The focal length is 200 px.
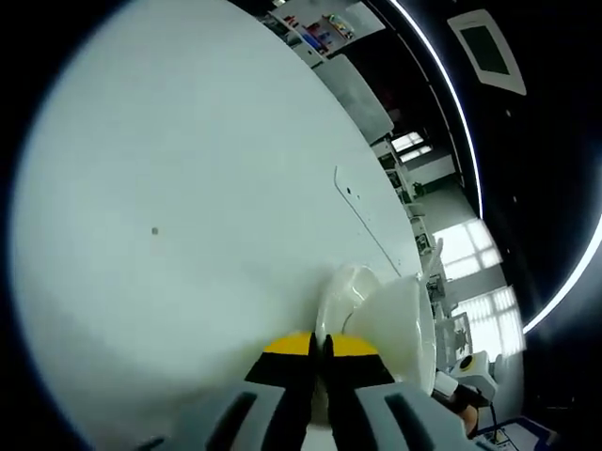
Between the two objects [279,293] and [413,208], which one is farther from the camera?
[413,208]

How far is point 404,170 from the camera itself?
4174 millimetres

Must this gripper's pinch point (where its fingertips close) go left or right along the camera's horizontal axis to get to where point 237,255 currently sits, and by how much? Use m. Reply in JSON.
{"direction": "left", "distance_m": 0.040}

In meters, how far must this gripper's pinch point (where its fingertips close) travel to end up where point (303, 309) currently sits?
0.010

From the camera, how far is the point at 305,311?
0.130 metres

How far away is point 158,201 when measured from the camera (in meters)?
0.071

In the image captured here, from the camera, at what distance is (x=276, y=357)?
82 millimetres

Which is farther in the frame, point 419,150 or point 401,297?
point 419,150

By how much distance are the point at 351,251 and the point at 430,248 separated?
4.354 meters

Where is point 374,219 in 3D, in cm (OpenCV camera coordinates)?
(10.9, -4.6, 35.8)

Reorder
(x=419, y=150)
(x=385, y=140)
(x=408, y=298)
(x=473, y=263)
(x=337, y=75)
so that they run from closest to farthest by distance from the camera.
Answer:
(x=408, y=298) → (x=337, y=75) → (x=473, y=263) → (x=385, y=140) → (x=419, y=150)

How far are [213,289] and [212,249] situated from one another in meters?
0.020

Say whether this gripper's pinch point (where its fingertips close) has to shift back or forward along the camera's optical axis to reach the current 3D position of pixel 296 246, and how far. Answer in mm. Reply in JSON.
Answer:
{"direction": "forward", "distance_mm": 23}

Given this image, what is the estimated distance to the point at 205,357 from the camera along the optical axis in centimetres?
6.7

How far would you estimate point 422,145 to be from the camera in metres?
4.797

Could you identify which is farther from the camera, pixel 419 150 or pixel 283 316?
pixel 419 150

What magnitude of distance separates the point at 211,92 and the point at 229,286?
0.519 ft

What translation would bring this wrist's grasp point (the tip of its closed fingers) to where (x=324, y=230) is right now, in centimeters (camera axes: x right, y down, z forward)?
(1.0, -6.3, 6.4)

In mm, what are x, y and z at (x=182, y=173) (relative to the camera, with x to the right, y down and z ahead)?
(-72, -38, 85)

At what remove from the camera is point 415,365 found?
0.087 m

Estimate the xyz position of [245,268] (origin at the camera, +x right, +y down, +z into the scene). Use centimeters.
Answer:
(-3.9, 1.3, 10.4)

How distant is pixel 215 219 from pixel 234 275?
32mm

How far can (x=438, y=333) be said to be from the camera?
1.452 meters

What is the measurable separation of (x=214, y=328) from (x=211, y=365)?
0.018 meters

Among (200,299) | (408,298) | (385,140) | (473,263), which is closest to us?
(200,299)

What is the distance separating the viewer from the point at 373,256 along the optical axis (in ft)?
0.940

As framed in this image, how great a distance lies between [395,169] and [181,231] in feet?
14.479
